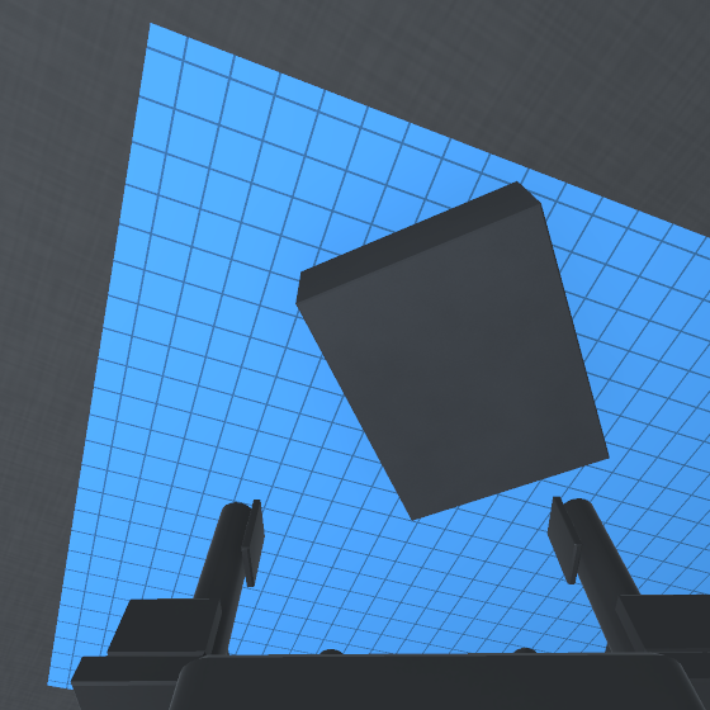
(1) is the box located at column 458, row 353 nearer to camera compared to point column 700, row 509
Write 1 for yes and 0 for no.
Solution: 1
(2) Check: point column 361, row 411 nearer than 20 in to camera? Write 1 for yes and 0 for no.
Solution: 1
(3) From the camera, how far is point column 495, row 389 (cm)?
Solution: 24.4
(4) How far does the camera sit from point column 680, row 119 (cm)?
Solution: 22.4
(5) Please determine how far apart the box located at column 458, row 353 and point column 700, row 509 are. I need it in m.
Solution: 0.203
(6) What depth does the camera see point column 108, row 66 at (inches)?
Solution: 8.3
